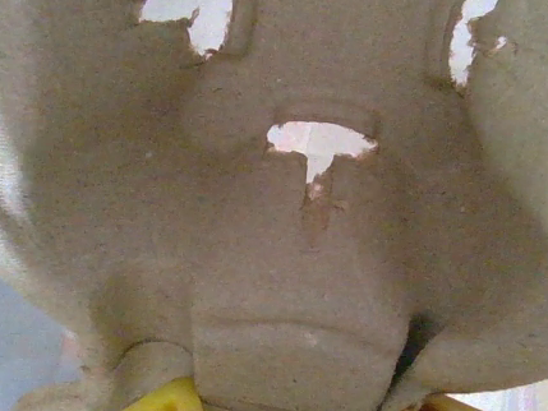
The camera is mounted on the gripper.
The pulp cup carrier at 312,174 has a depth from the camera of 9.3 cm.
The spot at 109,271 has a depth from the camera of 8.1 cm.
The depth of the spot at 299,32 is 9.3 cm.
The depth of the spot at 60,110 is 7.3 cm.
